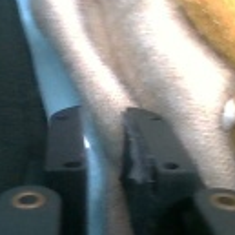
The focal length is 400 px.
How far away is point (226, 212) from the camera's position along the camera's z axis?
6.6 cm

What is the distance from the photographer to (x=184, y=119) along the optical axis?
89mm

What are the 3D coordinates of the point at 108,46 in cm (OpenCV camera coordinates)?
(-0.3, -1.8, 10.6)

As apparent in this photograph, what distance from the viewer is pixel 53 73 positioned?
11.7 centimetres

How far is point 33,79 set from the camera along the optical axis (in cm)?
10.7

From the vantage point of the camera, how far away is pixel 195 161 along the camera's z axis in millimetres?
84

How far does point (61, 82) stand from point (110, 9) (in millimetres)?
25

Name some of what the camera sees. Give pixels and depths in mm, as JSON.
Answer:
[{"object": "beige glove", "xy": [93, 42], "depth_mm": 107}]

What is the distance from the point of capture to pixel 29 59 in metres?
0.11

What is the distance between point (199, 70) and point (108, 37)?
0.03 metres

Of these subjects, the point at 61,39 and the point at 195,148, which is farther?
the point at 61,39

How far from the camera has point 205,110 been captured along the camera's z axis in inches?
3.45

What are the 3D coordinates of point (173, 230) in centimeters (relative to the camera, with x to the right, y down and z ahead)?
(1.0, 2.1, 7.4)

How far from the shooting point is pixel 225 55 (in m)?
0.09

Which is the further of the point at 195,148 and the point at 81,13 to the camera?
the point at 81,13
